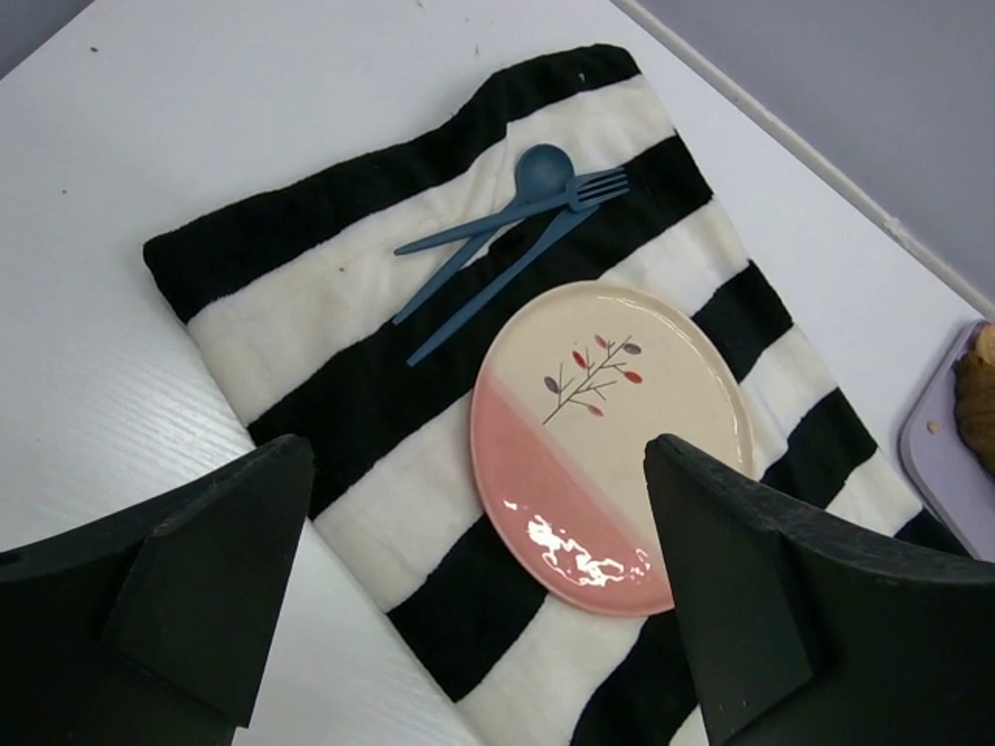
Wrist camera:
How far in front of the end effector tip, along its axis, is the striped cloth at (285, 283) (centimetres)? A rough figure will do.
It's 16 centimetres.
Distance between end-effector fingertips and the pink-and-cream plate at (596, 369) (centimetres)? A rough figure will do.
Around 25 centimetres, I'd say.
How much lateral travel brings the tool tip in line with the striped cloth (centimetres)? A rough figure will do.
It comes to 11 centimetres to the left.
